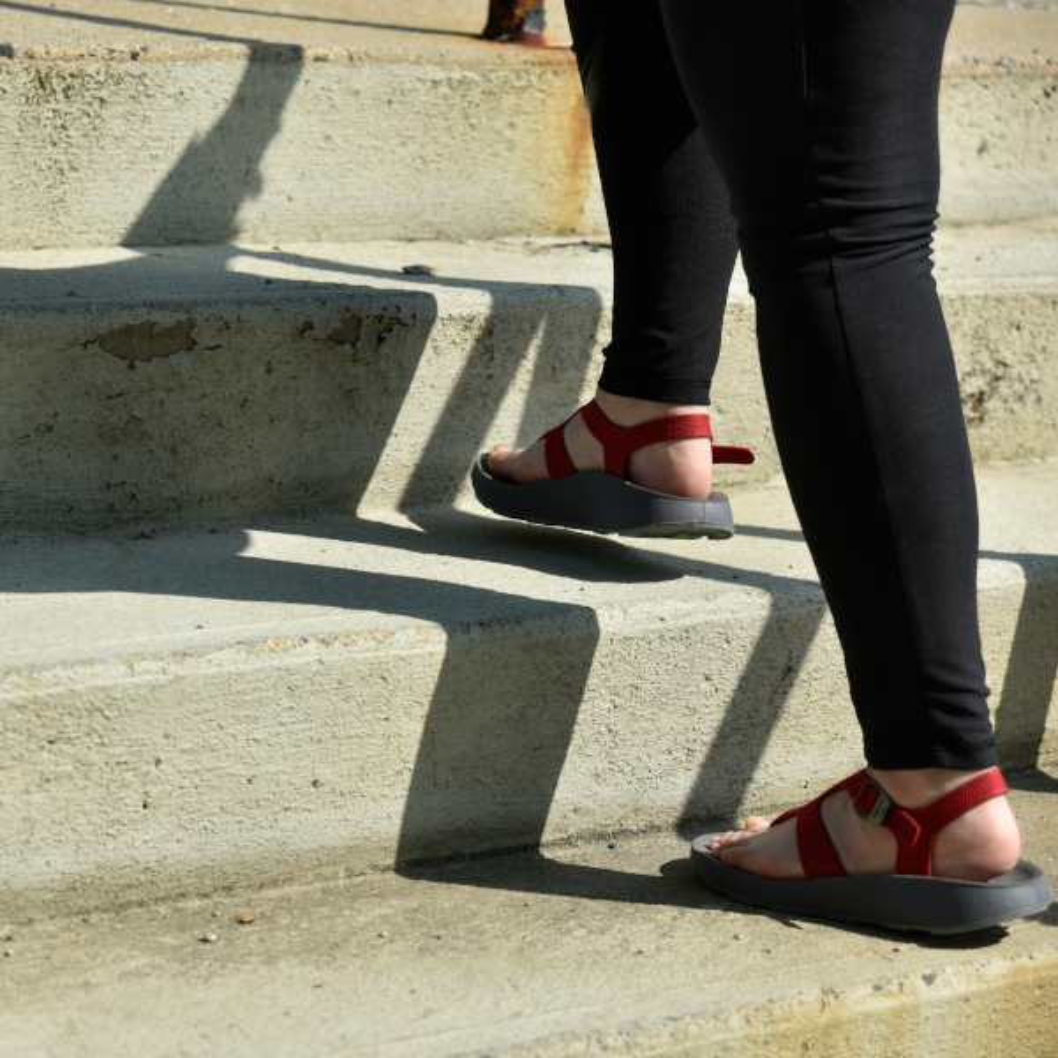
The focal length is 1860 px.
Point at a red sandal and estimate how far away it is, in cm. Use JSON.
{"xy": [886, 891], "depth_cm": 139.8}
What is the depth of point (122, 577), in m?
1.584
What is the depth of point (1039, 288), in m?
1.976
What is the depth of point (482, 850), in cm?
155.4
